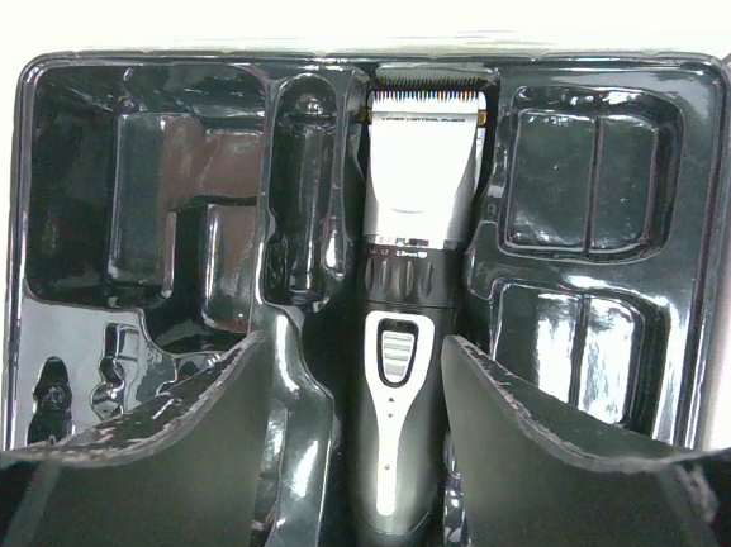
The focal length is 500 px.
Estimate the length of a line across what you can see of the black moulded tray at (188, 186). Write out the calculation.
Real size ≈ 25.4 cm
Edges: (9, 314), (709, 319)
Size in the image = sqrt((709 - 9)^2 + (319 - 314)^2) = 700 px
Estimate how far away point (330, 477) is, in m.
0.180
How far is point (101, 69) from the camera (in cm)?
20.7
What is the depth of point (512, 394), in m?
0.098
